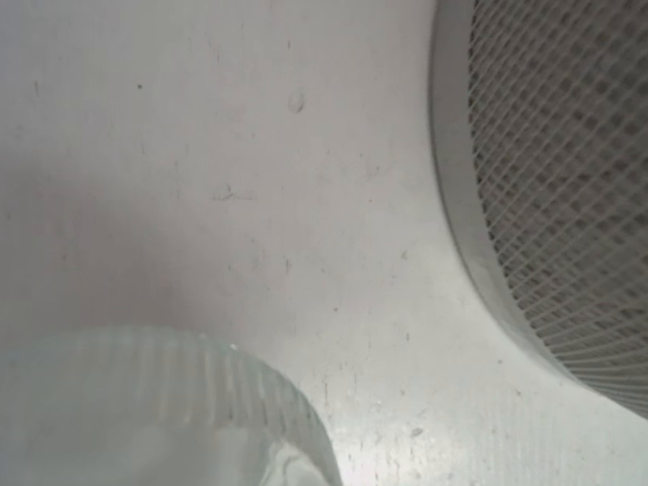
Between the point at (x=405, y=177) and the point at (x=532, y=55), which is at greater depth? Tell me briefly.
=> The more distant is the point at (x=405, y=177).
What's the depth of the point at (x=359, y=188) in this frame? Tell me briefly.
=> Around 6.0 inches.
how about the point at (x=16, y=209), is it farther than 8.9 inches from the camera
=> No
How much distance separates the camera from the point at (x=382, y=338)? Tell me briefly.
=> About 6.2 inches.
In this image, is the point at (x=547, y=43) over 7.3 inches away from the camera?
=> No
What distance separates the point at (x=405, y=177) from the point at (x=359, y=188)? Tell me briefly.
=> Looks like 0.6 inches.
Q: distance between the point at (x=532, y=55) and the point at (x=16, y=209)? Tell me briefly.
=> Around 4.8 inches.
